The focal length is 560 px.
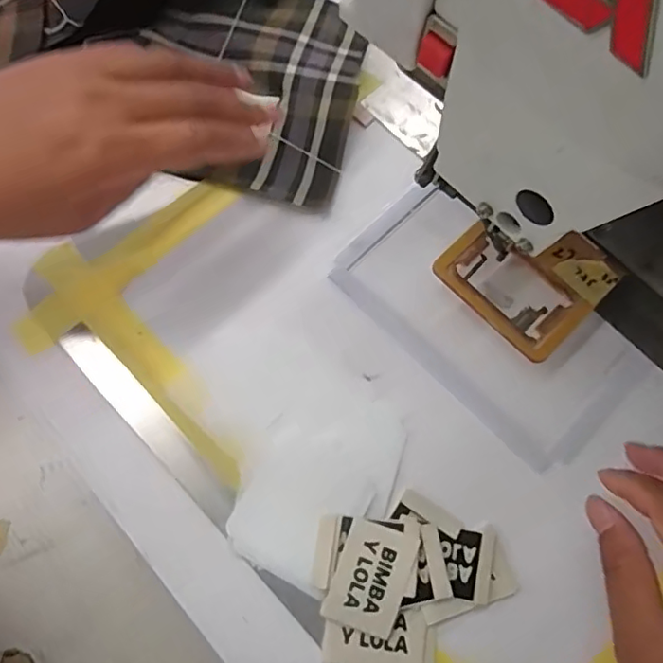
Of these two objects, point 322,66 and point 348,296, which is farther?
point 322,66

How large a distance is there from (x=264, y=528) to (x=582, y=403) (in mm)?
189

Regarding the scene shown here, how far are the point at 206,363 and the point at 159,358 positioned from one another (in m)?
0.026

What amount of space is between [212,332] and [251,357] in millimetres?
27

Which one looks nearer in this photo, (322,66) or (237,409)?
(237,409)

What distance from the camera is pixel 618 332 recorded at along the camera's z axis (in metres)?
0.332

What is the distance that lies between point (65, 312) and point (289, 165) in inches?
6.29

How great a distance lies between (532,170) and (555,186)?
1.1cm

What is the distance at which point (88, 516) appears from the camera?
30.7 centimetres

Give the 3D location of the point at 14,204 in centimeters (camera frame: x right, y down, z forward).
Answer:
(-13.3, -5.4, 23.6)

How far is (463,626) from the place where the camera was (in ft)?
0.918

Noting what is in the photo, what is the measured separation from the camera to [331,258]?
0.335m

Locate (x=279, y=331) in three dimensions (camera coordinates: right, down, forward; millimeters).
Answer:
(-29, 0, 318)

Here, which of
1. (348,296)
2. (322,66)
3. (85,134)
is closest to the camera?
(85,134)

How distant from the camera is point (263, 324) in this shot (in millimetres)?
319

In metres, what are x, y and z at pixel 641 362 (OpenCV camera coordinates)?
(0.180, 0.018, 0.326)

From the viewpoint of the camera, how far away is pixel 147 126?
0.242m

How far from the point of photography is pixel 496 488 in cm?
29.9

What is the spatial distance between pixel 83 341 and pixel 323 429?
14.5 centimetres

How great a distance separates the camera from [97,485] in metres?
0.309

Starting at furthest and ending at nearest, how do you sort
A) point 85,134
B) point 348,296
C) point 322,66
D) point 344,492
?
point 322,66 > point 348,296 > point 344,492 > point 85,134

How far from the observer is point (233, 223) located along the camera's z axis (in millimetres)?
338
